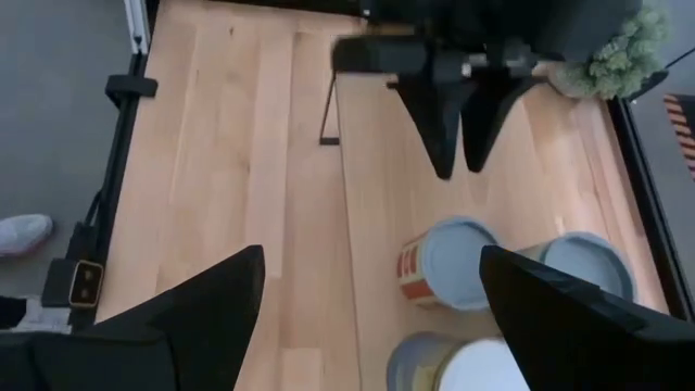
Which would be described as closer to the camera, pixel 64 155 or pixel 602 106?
pixel 602 106

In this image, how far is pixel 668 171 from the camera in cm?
167.6

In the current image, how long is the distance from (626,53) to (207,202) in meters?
0.575

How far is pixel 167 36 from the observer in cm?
49.7

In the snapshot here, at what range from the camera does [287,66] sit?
1.677 ft

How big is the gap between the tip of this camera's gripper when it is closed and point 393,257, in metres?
0.184

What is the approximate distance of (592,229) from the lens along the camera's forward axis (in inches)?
19.75

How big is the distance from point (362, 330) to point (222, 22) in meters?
0.483

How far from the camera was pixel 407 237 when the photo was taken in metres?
0.296

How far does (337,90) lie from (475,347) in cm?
24.8

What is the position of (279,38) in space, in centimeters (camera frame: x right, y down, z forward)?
(-9.7, -24.0, 52.6)

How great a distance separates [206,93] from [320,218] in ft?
0.762

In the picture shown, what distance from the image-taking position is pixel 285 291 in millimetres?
407

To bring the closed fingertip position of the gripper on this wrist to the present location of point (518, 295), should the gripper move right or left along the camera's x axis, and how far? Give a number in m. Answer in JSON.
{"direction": "right", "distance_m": 0.033}

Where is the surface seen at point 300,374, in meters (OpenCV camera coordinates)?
(-0.048, 0.191, 0.380)

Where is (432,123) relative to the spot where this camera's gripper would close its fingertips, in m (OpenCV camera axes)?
(0.049, -0.069, 0.127)

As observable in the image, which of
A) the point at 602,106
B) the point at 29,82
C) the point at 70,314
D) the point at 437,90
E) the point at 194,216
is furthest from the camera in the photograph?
the point at 29,82

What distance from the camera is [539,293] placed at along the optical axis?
8.0cm

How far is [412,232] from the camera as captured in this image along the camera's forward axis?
0.978 ft

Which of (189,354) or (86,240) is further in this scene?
(86,240)

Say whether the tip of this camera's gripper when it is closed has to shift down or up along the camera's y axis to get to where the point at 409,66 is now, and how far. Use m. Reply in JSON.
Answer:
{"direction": "up", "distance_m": 0.088}

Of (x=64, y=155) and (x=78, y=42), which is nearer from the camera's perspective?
(x=64, y=155)

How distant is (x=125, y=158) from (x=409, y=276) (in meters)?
0.377

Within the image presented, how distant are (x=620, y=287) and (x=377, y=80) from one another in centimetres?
25.7

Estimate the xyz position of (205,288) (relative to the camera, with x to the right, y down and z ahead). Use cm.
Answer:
(-2.9, 1.9, 7.4)

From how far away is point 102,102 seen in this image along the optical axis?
4.408 feet

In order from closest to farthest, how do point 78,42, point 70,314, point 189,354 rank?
1. point 189,354
2. point 70,314
3. point 78,42
